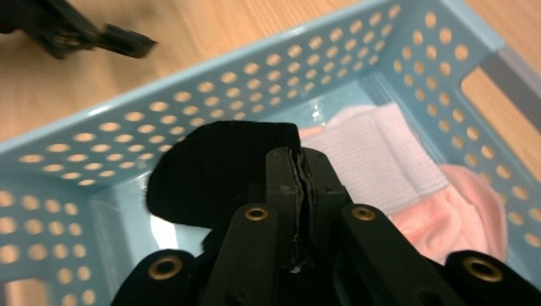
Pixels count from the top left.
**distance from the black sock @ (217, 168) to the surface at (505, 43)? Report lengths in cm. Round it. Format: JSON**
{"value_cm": 19}

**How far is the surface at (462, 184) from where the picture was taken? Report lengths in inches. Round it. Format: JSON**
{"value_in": 8}

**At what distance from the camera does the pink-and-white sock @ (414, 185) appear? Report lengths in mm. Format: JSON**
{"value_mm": 180}

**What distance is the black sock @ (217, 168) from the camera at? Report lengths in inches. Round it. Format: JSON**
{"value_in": 8}

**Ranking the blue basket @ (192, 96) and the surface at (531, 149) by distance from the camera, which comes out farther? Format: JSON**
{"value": "surface at (531, 149)"}

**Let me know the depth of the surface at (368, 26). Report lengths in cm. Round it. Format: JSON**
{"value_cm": 19}

